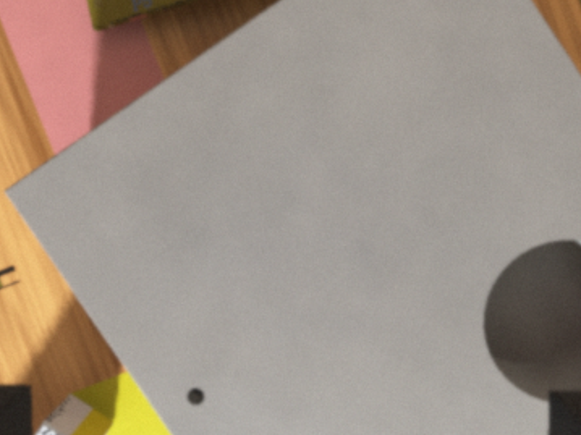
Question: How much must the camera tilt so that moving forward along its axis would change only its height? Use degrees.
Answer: 6

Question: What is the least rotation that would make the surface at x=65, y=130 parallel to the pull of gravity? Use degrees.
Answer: 90

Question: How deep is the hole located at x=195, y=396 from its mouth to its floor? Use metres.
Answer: 0.007

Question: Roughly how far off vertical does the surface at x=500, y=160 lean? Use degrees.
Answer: 90

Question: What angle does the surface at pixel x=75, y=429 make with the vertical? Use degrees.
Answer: 0

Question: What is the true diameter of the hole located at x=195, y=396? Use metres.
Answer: 0.005

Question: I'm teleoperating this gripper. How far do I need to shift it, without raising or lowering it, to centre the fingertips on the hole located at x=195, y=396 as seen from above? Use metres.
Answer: 0.028

